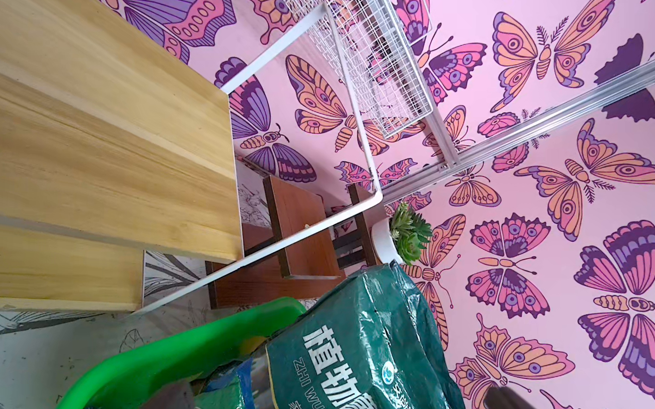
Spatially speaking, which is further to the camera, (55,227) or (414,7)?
(414,7)

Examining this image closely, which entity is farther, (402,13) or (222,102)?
(402,13)

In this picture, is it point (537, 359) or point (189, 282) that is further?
point (537, 359)

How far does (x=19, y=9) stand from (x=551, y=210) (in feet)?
2.874

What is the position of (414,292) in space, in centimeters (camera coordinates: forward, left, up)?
(27.2, -7.8, -7.5)

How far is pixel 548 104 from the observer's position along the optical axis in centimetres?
74.0

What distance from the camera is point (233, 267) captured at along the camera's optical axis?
289 mm

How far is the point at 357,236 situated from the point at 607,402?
549 mm

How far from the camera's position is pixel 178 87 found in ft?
1.036

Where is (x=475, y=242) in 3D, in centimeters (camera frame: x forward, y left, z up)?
(77.5, -37.7, -9.2)

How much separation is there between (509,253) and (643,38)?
47.1 cm

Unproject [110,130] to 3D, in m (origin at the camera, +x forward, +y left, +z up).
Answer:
(0.240, 0.159, 0.050)

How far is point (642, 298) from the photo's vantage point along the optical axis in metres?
0.560

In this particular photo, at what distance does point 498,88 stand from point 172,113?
2.217 feet

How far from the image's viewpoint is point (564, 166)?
28.23 inches

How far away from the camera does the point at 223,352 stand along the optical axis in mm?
418

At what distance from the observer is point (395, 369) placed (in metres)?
0.250

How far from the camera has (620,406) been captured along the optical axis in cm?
52.6

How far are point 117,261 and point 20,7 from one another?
0.791ft

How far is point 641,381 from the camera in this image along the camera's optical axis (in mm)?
522

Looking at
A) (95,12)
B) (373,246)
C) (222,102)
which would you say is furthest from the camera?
(373,246)

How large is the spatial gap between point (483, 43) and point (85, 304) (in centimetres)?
72.5

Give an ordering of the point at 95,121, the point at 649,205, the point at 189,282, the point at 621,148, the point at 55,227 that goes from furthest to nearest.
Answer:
the point at 621,148 > the point at 649,205 > the point at 189,282 > the point at 95,121 > the point at 55,227
